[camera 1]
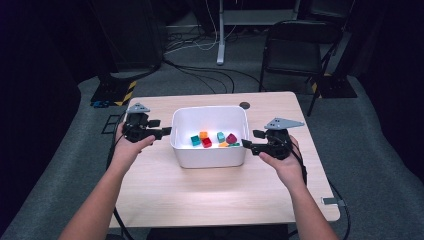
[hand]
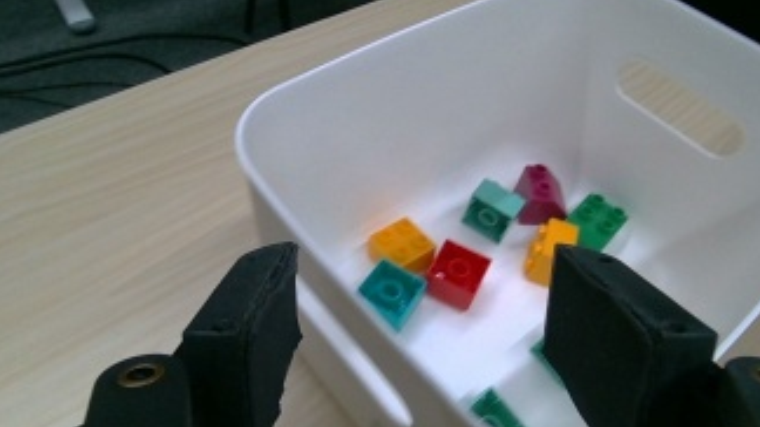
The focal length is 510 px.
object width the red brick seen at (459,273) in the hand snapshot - 31 millimeters
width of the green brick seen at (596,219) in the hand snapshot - 31 millimeters
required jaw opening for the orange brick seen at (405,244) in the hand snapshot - 42 millimeters
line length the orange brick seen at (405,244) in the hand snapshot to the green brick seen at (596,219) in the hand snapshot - 136 millimeters
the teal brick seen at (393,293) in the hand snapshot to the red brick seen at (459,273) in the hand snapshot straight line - 46 millimeters
